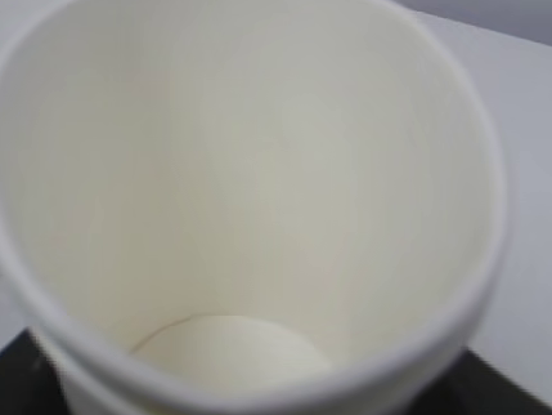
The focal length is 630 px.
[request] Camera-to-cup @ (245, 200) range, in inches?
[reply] 5 inches
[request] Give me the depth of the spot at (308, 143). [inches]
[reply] 5 inches
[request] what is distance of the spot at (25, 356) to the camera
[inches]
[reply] 3 inches
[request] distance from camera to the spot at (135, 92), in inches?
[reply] 4 inches
